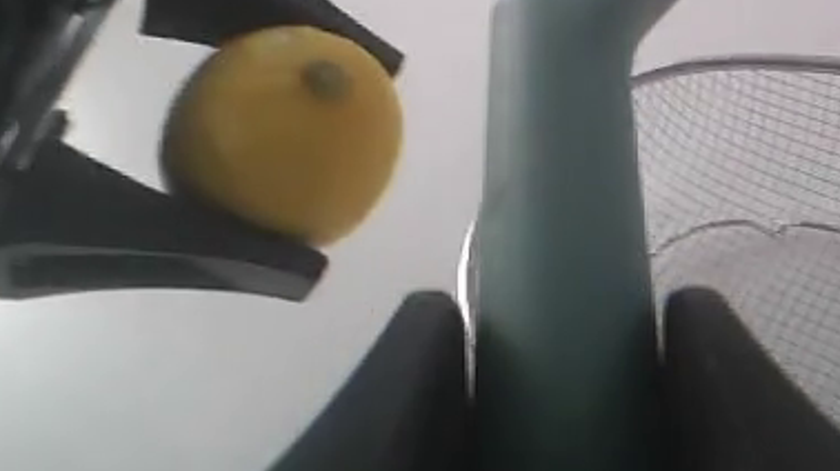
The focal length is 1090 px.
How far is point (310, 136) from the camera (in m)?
0.27
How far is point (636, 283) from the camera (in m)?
0.11
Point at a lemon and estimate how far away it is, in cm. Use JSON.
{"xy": [285, 129], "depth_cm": 27.1}
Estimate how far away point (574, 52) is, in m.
0.12
